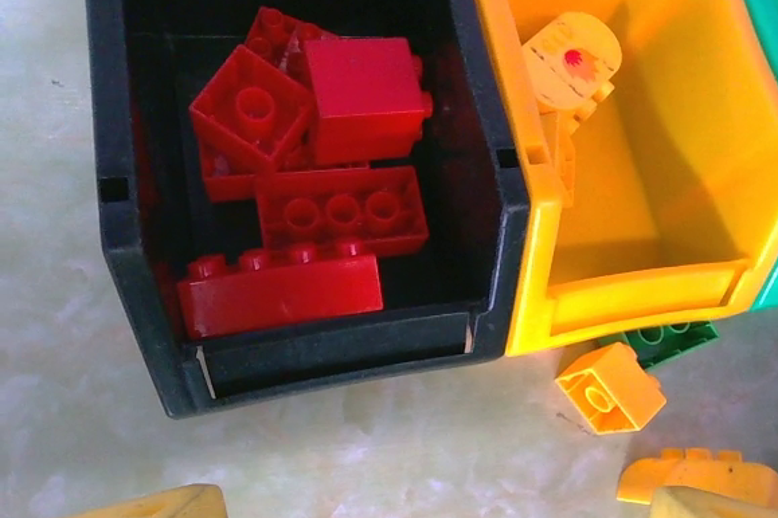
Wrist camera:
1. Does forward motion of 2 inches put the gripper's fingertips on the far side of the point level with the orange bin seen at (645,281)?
Nope
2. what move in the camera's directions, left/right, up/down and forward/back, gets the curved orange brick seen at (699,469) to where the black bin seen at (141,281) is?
Left by 7.3 inches; up by 2.8 inches; back by 2.8 inches
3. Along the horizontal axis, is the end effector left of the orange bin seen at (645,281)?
Yep
